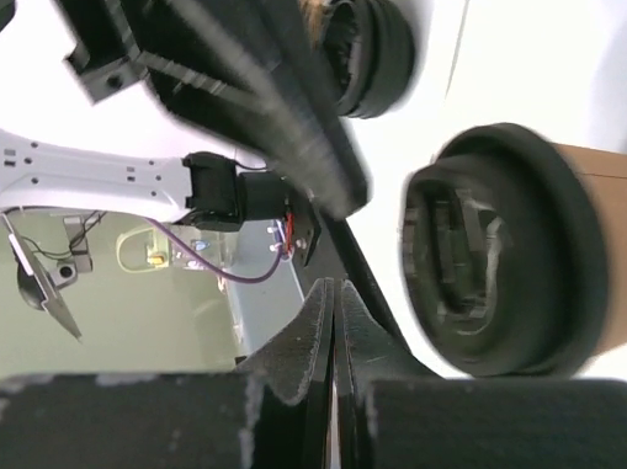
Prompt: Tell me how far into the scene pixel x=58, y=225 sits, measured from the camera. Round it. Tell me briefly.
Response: 94 centimeters from the camera.

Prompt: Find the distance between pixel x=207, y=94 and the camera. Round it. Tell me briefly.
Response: 16 centimeters from the camera.

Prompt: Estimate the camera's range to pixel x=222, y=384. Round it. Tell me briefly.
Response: 3 centimeters.

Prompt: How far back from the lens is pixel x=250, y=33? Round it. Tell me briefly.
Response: Close to 12 centimeters.

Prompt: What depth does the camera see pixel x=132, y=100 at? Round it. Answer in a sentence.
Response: It's about 81 centimeters away.

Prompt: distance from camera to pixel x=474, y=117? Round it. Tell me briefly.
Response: Estimated at 29 centimeters.

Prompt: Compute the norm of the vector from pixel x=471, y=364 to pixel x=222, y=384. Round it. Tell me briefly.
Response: Roughly 13 centimeters in a straight line.

